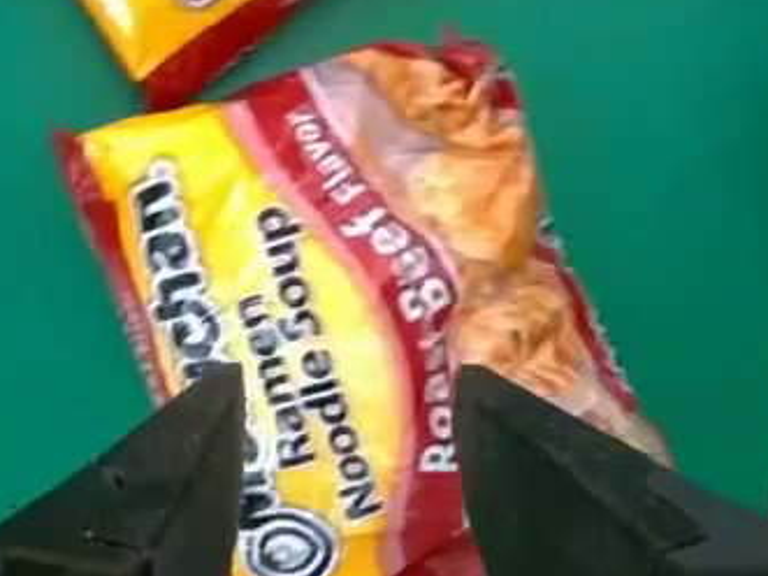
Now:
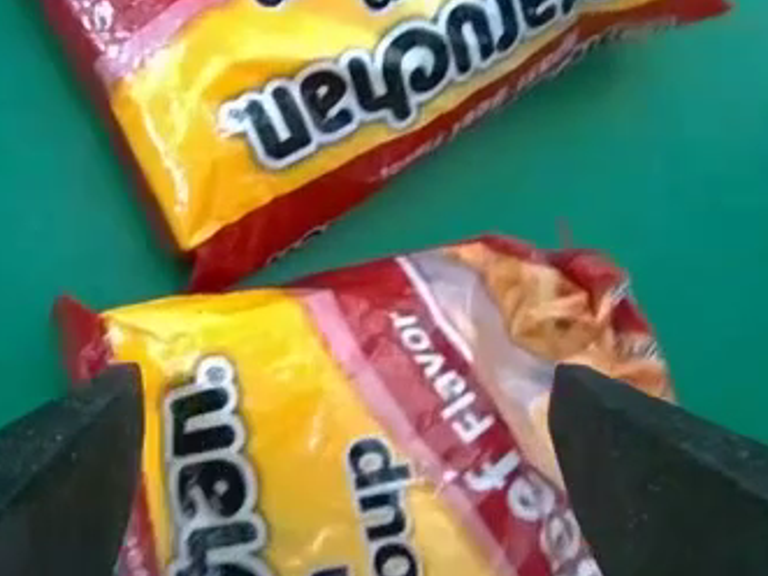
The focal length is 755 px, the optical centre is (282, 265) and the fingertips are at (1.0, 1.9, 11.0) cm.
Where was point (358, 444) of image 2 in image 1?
[263, 212]
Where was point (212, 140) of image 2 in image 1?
out of view
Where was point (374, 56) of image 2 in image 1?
out of view
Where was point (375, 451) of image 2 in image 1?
[275, 216]
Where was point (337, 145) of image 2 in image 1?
out of view
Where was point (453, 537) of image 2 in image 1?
[333, 268]
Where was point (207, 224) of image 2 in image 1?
[149, 60]
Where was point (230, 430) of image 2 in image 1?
[176, 210]
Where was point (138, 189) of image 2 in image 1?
[97, 35]
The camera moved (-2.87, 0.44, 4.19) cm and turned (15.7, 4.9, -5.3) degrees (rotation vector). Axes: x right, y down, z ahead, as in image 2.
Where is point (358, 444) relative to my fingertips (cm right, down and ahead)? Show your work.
Match in image 1: (263, 212)
Lens distortion: small
Corrected for the turn = (263, 212) rotated by (-15.7, -4.9, 5.3) degrees = (192, 417)
Disparity in x = 192 - 358 = -166 px
Pixels from centre = 192 - 282 = -90 px
Depth = (focal length * move right - pixels from centre * move ahead) / disparity = (755 * (-2.87) - (-90) * 4.19) / (-166) = (-2166.85 - (-377.1)) / (-166) = -1789.75 / (-166) = 10.8 cm
Right of the camera = (x - centre x) * depth / focal length = (358 - 282) * 10.8 / 755 = 1.1 cm
Down from the camera = (y - centre y) * depth / focal length = (444 - 265) * 10.8 / 755 = 2.6 cm
Offset = (right, down, depth) - fingertips = (1.1, 2.6, 10.8) - (1.0, 1.9, 11.0) = (0.1, 0.7, -0.2) cm
Between the fingers? yes
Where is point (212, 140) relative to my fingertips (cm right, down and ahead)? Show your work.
Match in image 1: out of view, so can't triangulate
Estimated depth ≈ 12.7 cm
Right of the camera = (x - centre x) * depth / focal length = (212 - 282) * 12.7 / 755 = -1.2 cm
Down from the camera = (y - centre y) * depth / focal length = (140 - 265) * 12.7 / 755 = -2.1 cm
Offset = (right, down, depth) - fingertips = (-1.2, -2.1, 12.7) - (1.0, 1.9, 11.0) = (-2.2, -4.0, 1.7) cm
Between the fingers? no
